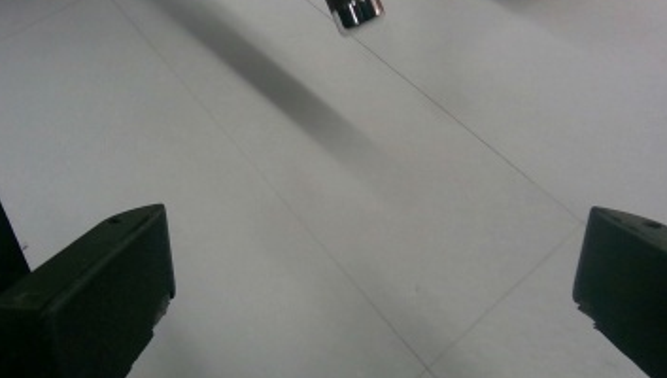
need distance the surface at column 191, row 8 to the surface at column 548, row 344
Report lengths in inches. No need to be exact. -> 10 in.
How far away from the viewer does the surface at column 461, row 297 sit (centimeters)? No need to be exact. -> 16 cm.
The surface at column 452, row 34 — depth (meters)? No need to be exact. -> 0.23 m.
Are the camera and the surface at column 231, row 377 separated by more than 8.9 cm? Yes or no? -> Yes.
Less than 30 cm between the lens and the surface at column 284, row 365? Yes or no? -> Yes.
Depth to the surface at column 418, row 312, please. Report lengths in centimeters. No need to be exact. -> 16 cm.
